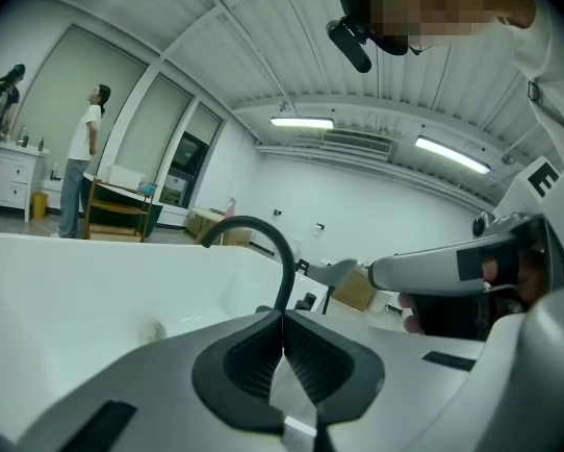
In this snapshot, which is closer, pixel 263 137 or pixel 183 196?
pixel 183 196

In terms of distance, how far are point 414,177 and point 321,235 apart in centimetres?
210.2

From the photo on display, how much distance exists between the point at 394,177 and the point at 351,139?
1.168m

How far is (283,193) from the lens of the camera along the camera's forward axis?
3.701 m

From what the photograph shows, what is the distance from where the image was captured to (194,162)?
9.231ft

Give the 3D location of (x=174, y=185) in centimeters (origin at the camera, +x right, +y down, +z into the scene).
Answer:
(-202.7, -78.9, 261.8)

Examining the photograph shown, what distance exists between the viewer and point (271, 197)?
12.544 feet

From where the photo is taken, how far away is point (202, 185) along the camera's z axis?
293.3 cm

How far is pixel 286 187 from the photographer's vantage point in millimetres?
3682

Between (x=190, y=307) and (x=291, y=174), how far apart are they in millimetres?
3443

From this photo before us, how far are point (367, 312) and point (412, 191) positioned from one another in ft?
7.978

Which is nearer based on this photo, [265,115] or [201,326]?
[201,326]

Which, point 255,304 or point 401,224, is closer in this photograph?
point 255,304

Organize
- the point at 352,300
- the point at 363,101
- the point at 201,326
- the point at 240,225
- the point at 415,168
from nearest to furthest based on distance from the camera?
1. the point at 240,225
2. the point at 201,326
3. the point at 363,101
4. the point at 352,300
5. the point at 415,168

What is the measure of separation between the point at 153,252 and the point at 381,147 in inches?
123.15

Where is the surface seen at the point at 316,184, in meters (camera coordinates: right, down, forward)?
(0.762, -0.908, 3.390)

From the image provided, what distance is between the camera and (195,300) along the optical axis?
2.636ft

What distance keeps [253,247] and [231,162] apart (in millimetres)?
2022

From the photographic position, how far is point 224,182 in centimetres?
336.2

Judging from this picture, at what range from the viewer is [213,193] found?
321.3 cm

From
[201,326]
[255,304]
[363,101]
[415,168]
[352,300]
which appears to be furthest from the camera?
[415,168]

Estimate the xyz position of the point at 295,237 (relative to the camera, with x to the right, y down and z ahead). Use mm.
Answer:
(289, 263, 3466)

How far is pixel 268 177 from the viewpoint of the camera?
12.842ft
